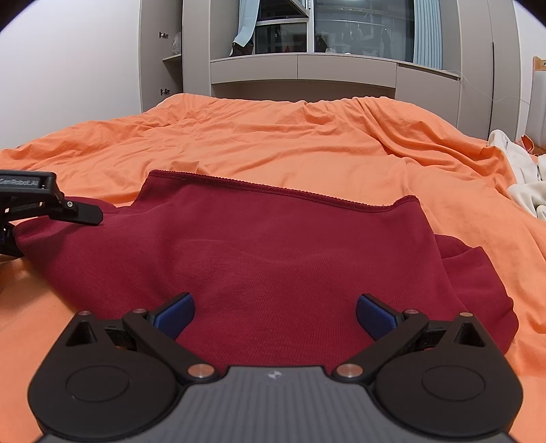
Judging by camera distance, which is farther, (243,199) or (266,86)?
(266,86)

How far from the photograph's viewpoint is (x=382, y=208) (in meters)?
0.287

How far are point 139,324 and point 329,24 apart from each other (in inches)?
110.87

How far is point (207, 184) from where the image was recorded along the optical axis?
13.06 inches

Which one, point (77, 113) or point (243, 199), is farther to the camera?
point (77, 113)

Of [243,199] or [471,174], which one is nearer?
[243,199]

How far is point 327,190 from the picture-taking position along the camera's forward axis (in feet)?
1.265

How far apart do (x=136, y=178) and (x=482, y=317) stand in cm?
59.9

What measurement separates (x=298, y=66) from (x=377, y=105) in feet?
3.492

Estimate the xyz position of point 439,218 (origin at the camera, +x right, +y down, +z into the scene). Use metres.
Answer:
(0.231, -0.027, 0.302)

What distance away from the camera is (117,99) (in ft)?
4.792

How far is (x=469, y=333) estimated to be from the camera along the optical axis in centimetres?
6.8

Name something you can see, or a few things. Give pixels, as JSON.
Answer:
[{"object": "orange bed cover", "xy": [273, 150]}]

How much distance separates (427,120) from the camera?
2.014 ft

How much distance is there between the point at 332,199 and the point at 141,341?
0.273 meters

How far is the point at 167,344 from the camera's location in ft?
0.221

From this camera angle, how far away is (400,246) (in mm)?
229

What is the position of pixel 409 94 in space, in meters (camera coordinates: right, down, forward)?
(0.884, -0.945, 1.311)
